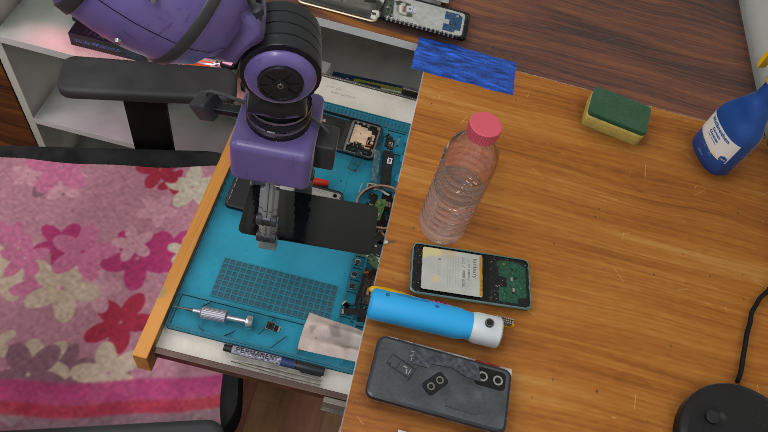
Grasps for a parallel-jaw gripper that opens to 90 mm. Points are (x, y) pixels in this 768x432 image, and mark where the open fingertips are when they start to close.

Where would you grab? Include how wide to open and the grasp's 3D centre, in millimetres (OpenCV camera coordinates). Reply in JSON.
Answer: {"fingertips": [[454, 132], [502, 152]], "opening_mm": 58, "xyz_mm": [105, -82, 719]}

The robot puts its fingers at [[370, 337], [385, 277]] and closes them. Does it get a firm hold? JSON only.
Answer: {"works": false, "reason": "off_balance"}

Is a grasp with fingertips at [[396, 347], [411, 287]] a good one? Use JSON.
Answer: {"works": true}

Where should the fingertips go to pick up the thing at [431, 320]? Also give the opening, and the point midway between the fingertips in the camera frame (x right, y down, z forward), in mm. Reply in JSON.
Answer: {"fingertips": [[418, 291], [448, 356]], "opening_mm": 89, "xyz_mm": [59, 130, 775]}

